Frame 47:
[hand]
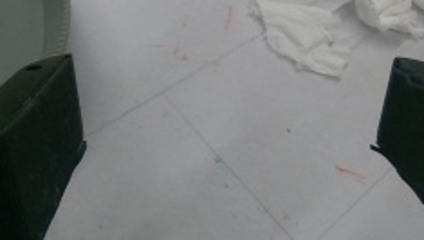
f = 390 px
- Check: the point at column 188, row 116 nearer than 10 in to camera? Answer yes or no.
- yes
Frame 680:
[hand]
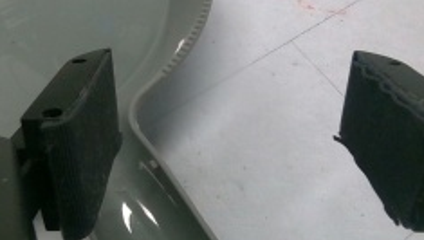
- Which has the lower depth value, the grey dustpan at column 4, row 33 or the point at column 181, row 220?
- the point at column 181, row 220
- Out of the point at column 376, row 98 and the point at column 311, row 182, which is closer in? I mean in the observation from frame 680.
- the point at column 376, row 98
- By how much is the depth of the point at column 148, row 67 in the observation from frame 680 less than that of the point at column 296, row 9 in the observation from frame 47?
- 2.0 in
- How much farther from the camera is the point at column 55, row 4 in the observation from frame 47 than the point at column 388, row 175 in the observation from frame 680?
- 4.0 in
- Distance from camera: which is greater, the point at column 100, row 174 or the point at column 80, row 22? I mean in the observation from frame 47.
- the point at column 80, row 22
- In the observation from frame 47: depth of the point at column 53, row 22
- ~7.4 in
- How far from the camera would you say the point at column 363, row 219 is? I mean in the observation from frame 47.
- ~6.3 in
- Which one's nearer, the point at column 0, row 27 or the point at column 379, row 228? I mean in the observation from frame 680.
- the point at column 379, row 228
